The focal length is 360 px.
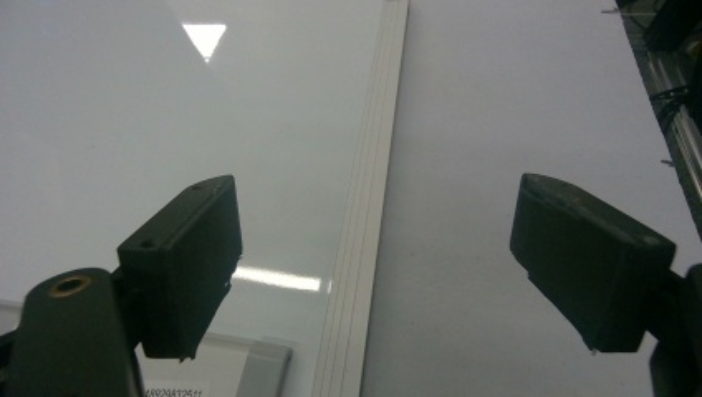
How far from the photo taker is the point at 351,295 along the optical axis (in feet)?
0.456

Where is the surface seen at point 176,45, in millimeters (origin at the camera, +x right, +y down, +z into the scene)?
(-120, -105, 246)

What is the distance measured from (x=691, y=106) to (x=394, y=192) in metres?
0.994

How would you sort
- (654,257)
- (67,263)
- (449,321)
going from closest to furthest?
(654,257)
(449,321)
(67,263)

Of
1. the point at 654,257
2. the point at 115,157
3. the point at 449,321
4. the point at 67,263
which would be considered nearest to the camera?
the point at 654,257

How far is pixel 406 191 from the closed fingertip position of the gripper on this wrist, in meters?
0.062

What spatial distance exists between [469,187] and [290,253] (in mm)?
88

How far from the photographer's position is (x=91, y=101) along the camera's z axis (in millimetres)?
224

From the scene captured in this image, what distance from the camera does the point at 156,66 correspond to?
235 mm

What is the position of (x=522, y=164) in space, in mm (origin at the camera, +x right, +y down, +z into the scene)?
(83, -16, 174)

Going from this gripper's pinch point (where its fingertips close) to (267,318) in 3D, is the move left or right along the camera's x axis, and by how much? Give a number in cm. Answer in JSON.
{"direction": "left", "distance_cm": 4.2}

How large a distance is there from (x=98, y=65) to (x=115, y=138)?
0.075 metres

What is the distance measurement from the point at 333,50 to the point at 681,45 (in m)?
1.161

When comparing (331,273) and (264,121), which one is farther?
(264,121)

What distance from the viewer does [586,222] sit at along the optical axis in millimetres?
76

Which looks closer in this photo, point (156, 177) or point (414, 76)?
point (156, 177)

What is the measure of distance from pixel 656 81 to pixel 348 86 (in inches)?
43.23

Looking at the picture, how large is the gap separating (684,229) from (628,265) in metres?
0.120

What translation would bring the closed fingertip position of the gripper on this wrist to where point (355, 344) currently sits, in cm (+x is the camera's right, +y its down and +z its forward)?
(-0.7, 4.7, 1.8)

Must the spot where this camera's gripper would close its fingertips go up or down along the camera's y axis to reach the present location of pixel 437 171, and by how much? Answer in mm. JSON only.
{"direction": "up", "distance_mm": 20}

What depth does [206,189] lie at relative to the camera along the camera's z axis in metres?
0.084

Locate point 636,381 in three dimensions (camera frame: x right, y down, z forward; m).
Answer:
(0.099, 0.064, 0.124)

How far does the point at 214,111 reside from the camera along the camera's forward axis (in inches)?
8.24

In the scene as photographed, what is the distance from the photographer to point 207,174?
18.6cm

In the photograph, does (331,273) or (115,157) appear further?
(115,157)

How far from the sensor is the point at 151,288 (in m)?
0.064

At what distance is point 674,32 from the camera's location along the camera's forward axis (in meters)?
0.914
